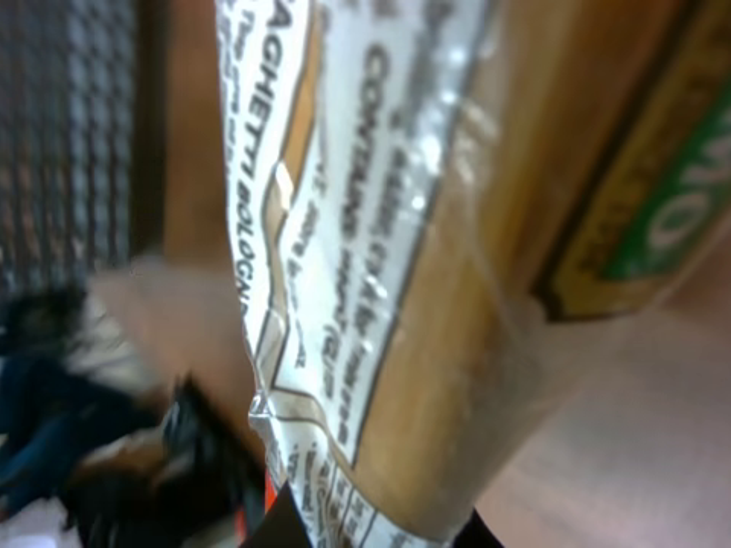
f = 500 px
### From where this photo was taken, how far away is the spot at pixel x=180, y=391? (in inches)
23.4 inches.

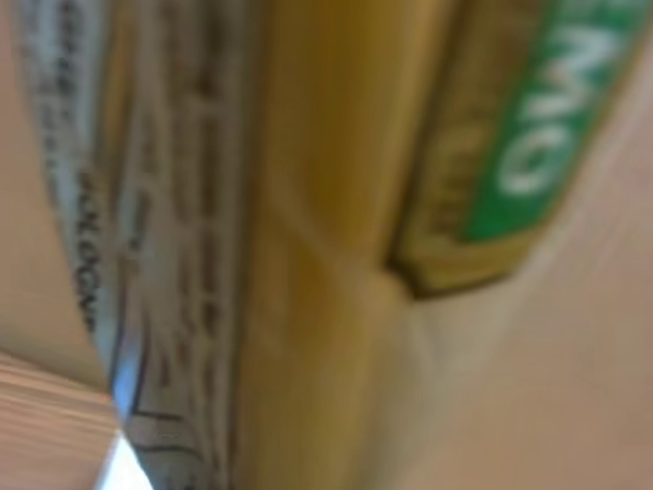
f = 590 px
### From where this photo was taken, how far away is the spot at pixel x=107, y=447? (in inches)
14.6 inches.

